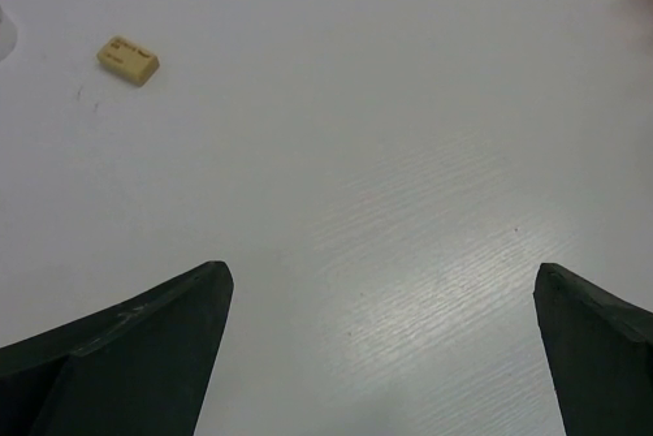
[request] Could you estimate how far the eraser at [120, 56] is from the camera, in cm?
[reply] 34.0 cm
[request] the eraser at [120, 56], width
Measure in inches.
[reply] 0.9 in
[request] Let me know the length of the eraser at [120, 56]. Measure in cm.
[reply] 3.5 cm
